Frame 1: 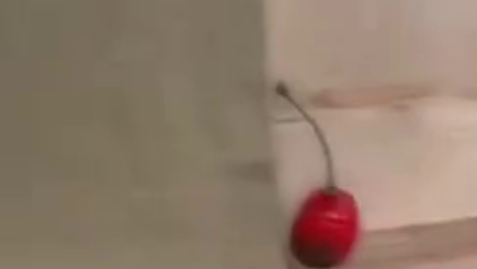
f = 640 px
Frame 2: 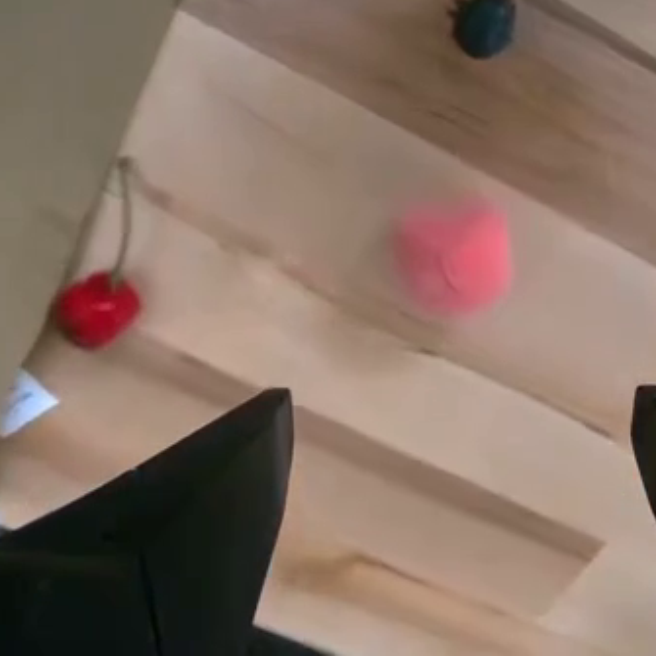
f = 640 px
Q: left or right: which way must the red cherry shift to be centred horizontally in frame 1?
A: Left
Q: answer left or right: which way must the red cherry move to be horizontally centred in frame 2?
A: Right
